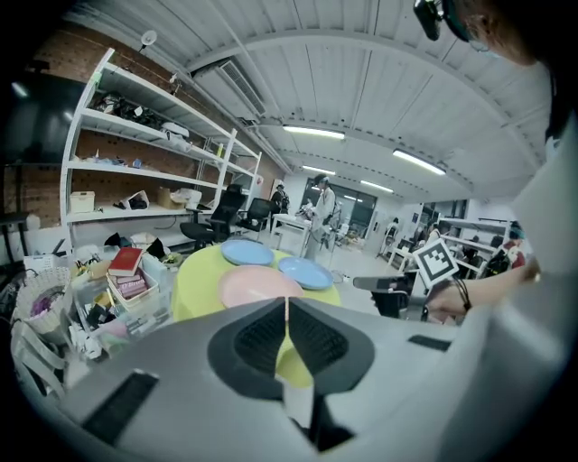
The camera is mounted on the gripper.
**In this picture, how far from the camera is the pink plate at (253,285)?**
405 millimeters.

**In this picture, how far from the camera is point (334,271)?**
2513 millimeters.

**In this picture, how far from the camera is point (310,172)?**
4746 millimeters.

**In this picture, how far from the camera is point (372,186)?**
4498 millimeters.

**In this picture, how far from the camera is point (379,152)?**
2691 millimeters.

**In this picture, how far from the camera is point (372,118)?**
1739 millimeters.

